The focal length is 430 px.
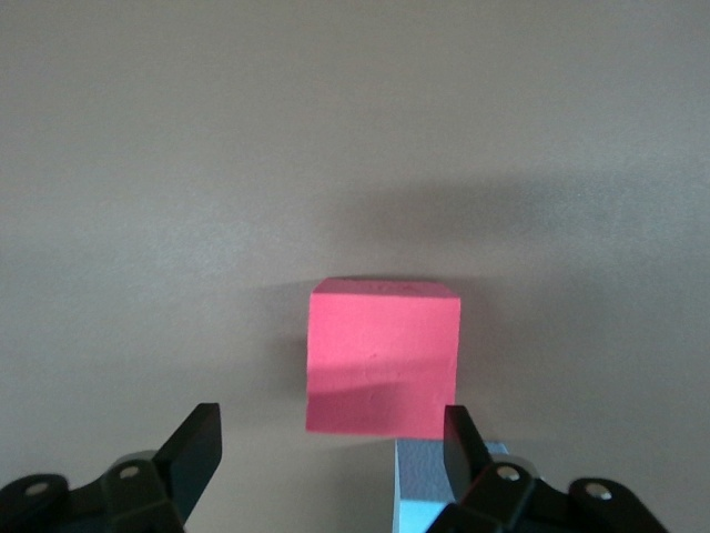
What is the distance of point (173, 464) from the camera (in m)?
0.12

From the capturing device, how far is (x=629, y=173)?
0.22 meters

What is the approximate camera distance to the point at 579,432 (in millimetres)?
236

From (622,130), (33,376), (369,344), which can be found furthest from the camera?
(33,376)

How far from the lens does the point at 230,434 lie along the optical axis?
0.24 metres

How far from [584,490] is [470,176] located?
162 mm

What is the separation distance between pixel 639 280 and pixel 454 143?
0.12 m

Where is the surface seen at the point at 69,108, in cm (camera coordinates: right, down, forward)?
(-15.6, -8.8, 23.0)

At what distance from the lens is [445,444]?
0.491 ft

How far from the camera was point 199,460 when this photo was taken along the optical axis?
133 mm

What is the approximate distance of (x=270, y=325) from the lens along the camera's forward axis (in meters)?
0.24

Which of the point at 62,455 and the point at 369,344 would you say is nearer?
the point at 369,344

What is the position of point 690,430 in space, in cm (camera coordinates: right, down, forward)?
(18.2, 8.7, 23.4)

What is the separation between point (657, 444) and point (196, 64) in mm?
324

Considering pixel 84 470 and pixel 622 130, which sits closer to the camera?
pixel 622 130

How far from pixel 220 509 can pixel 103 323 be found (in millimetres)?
125

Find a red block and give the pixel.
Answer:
[383, 356]

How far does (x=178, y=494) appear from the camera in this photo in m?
0.12
